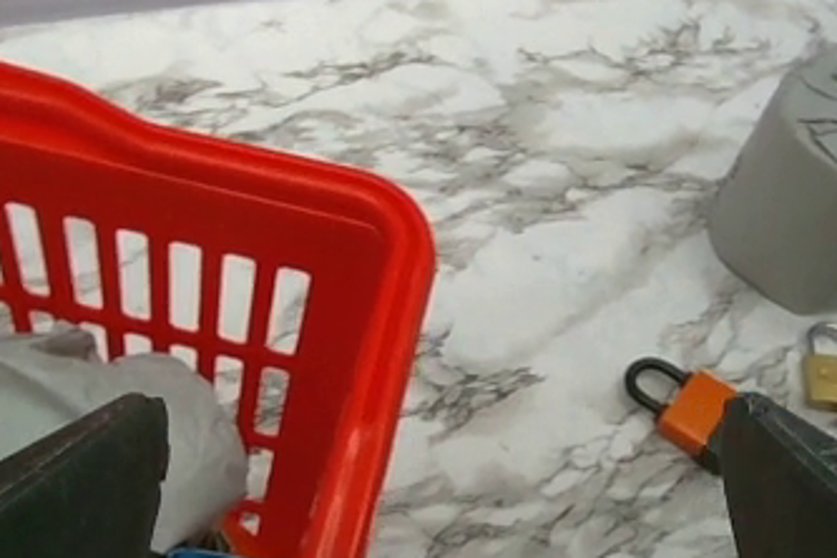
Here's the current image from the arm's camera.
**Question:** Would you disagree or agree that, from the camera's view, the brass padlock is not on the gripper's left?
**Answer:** Agree.

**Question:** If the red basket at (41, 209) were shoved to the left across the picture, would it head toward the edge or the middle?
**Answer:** The edge.

